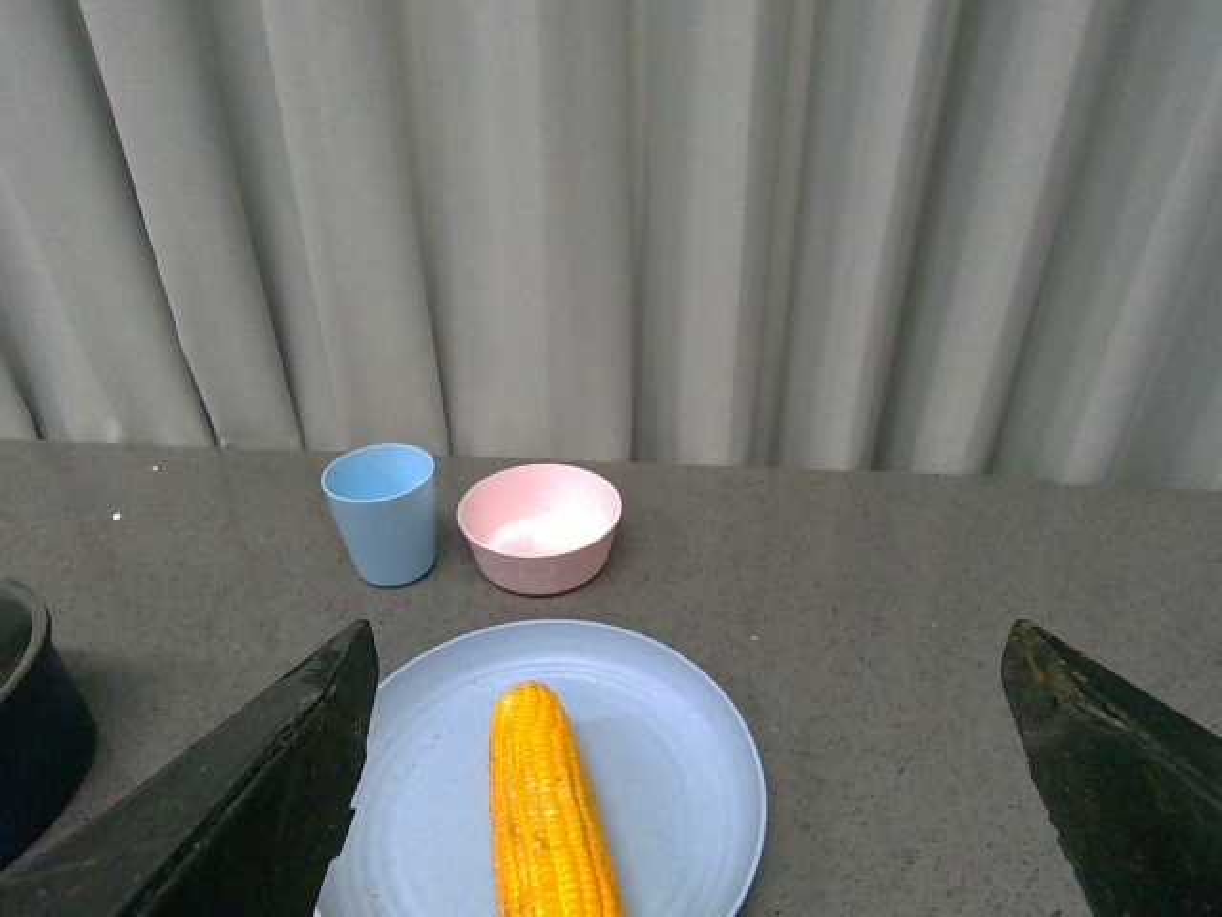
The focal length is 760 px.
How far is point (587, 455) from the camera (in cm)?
70.8
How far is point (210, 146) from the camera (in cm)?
57.7
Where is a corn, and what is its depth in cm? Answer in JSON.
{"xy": [550, 805], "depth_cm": 34.1}
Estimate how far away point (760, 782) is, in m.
0.379
